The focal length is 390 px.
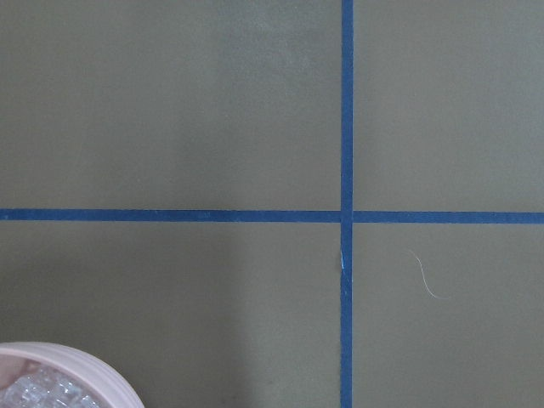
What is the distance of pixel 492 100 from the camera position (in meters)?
0.339

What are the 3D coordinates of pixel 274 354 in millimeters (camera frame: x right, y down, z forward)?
(2, 128, 330)

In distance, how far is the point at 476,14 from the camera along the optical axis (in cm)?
34.2

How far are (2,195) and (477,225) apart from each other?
0.406m

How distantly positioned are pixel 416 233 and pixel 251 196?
0.144 m

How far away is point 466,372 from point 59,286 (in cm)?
35.0

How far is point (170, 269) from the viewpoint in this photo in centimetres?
33.2

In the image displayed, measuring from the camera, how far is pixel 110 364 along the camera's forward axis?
0.328 meters

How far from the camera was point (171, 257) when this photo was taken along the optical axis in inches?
13.09

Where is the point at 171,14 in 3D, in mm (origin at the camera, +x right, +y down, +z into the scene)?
(-88, -163, 341)

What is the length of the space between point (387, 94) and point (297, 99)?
0.253ft

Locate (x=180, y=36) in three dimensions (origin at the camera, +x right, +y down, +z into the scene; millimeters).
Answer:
(-80, -144, 340)

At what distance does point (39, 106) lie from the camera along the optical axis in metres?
0.337

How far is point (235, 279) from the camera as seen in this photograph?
1.089 feet

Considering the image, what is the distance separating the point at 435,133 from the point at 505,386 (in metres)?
0.222

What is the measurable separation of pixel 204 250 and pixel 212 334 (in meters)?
0.071

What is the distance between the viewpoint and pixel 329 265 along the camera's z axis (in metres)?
0.333

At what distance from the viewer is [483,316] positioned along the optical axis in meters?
0.332
